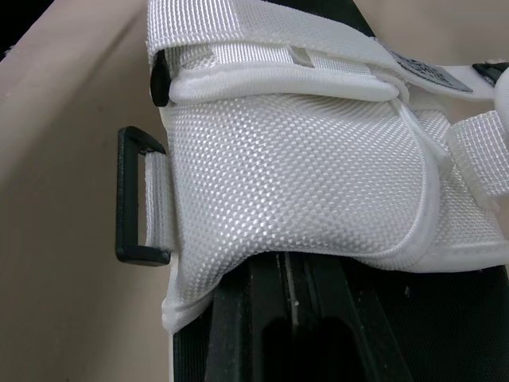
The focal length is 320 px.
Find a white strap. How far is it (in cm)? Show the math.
Pixel: (160, 216)
Opposite edges: (160, 153), (160, 248)
Size in the image = 248 - 153 = 95 px
Real size ≈ 2.4 cm
Distance = focal length · real size / size in the image = 320 · 2.4 / 95 = 8.1 cm
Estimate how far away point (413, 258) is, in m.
0.064
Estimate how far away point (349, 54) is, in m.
0.081
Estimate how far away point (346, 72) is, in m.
0.078
